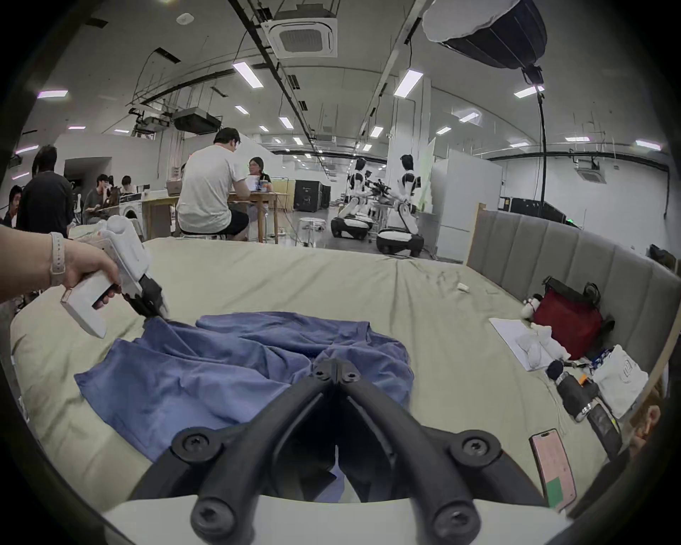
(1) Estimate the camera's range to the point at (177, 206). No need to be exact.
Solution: About 109 cm.
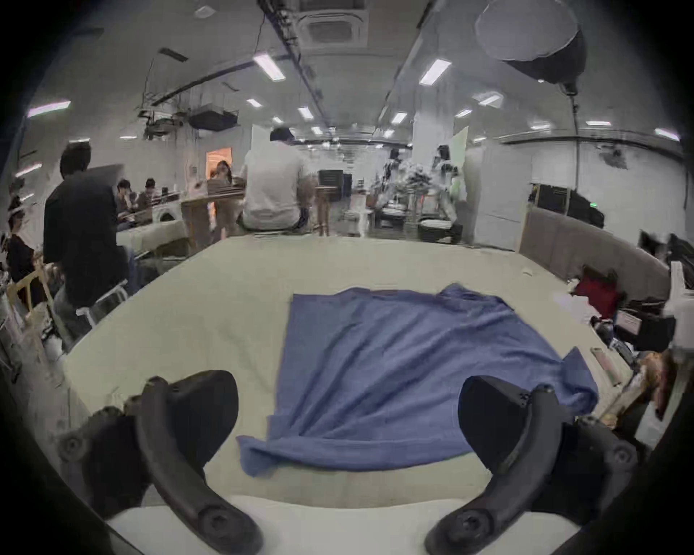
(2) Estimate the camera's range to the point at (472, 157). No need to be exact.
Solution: About 272 cm.
